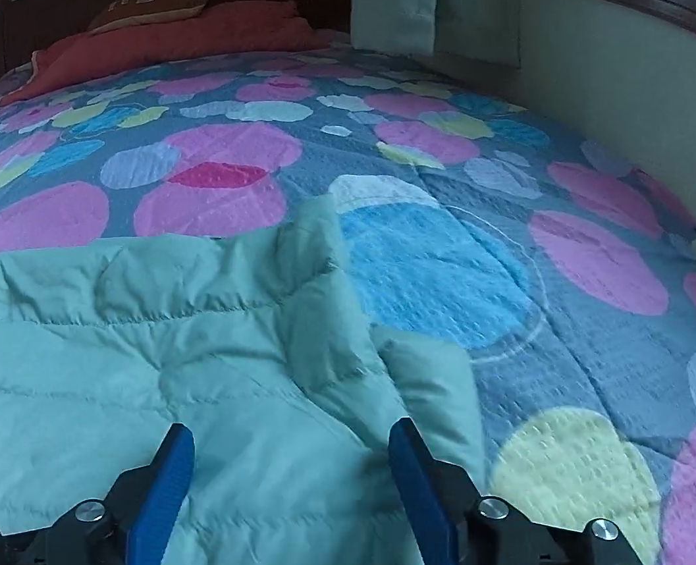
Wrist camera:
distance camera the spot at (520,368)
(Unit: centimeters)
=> 18.9 centimeters
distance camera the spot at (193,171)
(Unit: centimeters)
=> 32.6 centimeters
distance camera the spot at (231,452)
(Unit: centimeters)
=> 11.3 centimeters
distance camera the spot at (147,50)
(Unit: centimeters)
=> 87.4 centimeters
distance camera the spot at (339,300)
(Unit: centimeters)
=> 15.7 centimeters
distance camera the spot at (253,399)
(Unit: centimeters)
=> 13.1 centimeters
